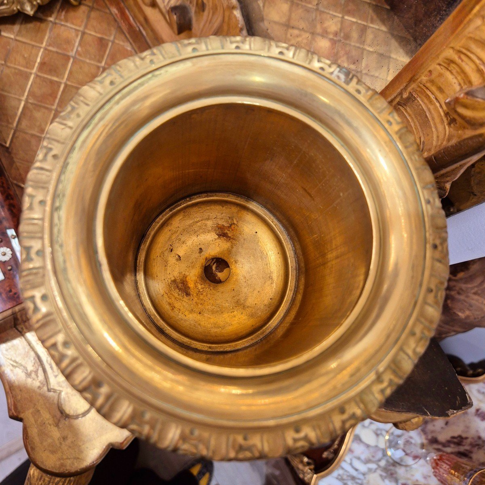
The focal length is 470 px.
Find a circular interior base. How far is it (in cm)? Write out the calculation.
Pixel: (216, 271)
Endpoints: (138, 258), (295, 284)
Size in the image = sqrt((295 - 138)^2 + (284 - 258)^2) = 159 px
Real size ≈ 13.2 cm
Depth = focal length * real size / size in the image = 470 * 13.2 / 159 = 39.0 cm
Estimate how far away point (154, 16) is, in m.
0.47
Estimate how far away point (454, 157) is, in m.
0.34
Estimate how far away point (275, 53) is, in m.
0.28
